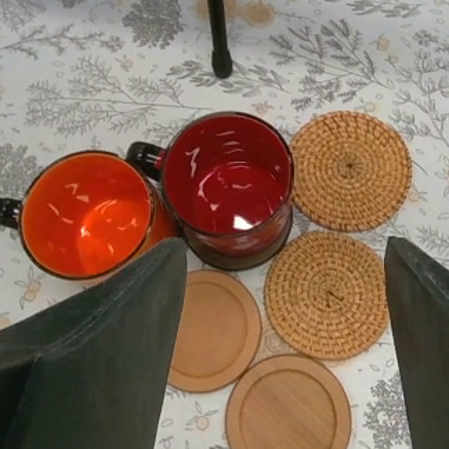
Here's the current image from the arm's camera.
If the gripper sweeps from the far right of the camera view to the far left, does it pass the orange cup at (x=90, y=212) before or after passing its current position?
Answer: after
Going to the orange cup at (x=90, y=212) and then back again, does the gripper move leftward first, in the camera's view?
Answer: yes
Nudging the red cup at (x=225, y=173) sideways with fingers on its right side in the camera's view: toward the gripper or away from the gripper?
Answer: away from the gripper
